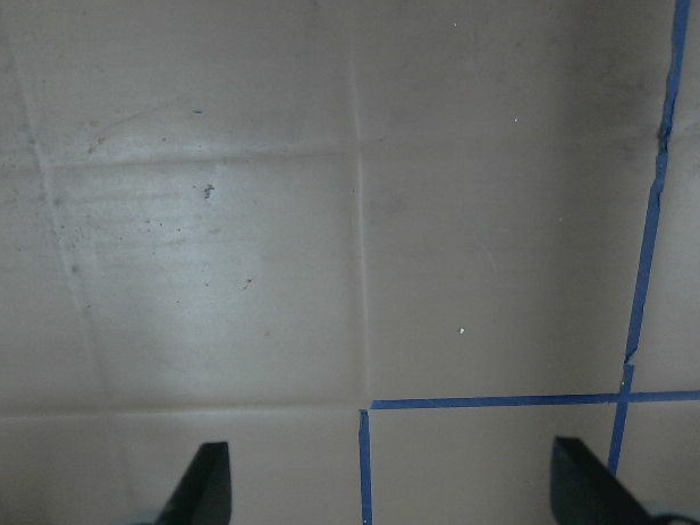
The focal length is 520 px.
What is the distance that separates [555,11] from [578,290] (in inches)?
8.68

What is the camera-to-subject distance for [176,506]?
113 mm

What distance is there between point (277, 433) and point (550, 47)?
16.06 inches

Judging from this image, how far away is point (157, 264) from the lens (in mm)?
451

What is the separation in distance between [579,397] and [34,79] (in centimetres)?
53.0

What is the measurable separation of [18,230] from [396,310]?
328 mm

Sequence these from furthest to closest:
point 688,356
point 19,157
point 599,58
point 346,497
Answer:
point 346,497, point 688,356, point 19,157, point 599,58

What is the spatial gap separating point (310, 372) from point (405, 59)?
0.279 meters

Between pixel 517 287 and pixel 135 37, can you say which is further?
pixel 517 287

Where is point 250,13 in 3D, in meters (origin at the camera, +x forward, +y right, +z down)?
(0.376, -0.072, -0.179)

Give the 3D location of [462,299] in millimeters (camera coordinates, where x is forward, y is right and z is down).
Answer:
(449, 96, 32)

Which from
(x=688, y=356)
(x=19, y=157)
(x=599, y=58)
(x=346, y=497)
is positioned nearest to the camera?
(x=599, y=58)

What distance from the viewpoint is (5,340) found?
478mm

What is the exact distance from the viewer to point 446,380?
1.567 feet

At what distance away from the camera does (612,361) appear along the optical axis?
0.470 metres

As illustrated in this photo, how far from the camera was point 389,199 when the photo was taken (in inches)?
16.60

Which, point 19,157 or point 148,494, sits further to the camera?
point 148,494

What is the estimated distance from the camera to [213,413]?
0.501 m

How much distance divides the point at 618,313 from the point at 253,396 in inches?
13.21

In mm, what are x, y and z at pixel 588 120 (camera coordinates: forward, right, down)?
(396, 180, -107)

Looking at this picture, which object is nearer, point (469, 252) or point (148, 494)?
point (469, 252)

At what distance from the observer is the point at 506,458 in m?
0.508

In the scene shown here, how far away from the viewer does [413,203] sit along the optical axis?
0.422 metres
